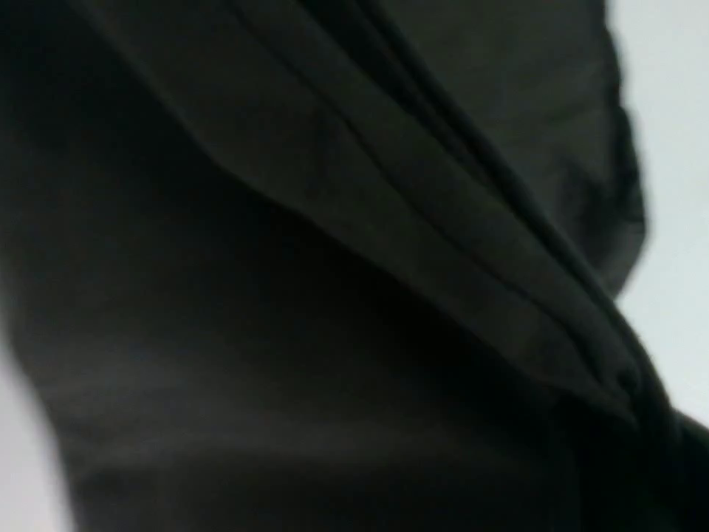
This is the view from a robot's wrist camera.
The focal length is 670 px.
From where the picture was taken, the surface at (675, 267) is about 36.7 centimetres away.
The surface at (663, 358) lies at roughly 37.4 centimetres from the camera.
Along the camera's viewing axis, the surface at (684, 99) is 35.7 centimetres out.
As for the surface at (697, 193) and the surface at (701, 507), the farther away is the surface at (697, 193).
Along the camera's viewing axis, the surface at (684, 244) is 36.8 centimetres out.
